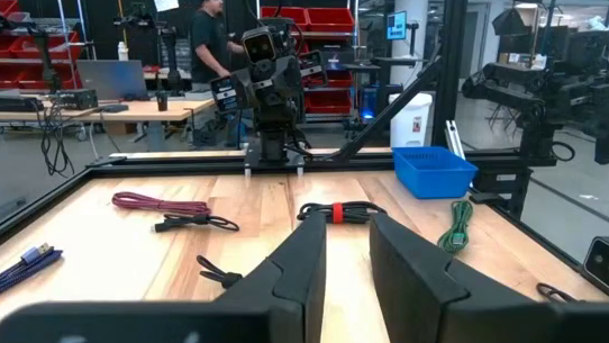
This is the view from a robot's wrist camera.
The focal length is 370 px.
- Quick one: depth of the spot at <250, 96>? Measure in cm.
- Estimated at 57.3 centimetres.
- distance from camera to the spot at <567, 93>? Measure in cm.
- I'd say 72.4 centimetres.
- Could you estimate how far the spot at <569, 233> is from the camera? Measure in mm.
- That's 2201 millimetres.
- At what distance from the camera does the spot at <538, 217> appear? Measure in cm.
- About 242.2 centimetres.
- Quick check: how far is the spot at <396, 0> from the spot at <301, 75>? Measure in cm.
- Just about 442.9 centimetres.
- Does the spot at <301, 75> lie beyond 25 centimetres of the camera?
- Yes.
